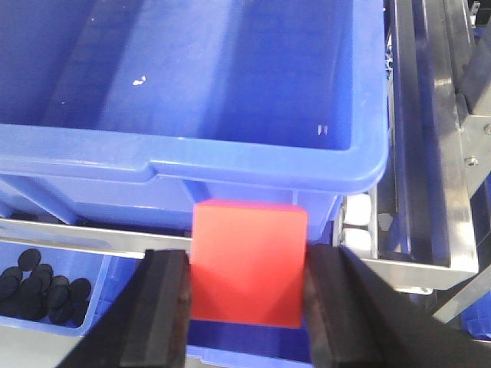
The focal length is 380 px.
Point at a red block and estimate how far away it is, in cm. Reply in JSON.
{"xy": [249, 245], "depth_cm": 10.7}
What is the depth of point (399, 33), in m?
0.486
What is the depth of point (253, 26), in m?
0.468
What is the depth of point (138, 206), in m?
0.297
